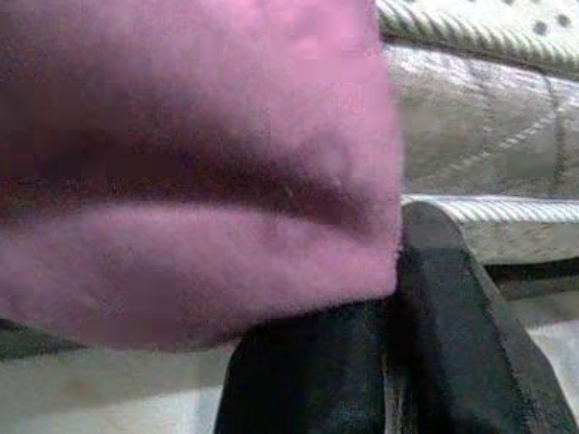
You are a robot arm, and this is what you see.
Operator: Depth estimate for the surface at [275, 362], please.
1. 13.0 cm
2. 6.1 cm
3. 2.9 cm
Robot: 2
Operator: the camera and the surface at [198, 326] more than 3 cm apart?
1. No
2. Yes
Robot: 2
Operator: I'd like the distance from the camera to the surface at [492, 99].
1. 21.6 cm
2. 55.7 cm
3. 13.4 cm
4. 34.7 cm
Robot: 1
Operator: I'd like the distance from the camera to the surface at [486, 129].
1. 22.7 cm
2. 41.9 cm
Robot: 1
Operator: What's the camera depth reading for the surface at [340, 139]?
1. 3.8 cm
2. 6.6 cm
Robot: 2
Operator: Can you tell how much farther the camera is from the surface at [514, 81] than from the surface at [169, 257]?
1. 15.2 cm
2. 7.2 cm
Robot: 1
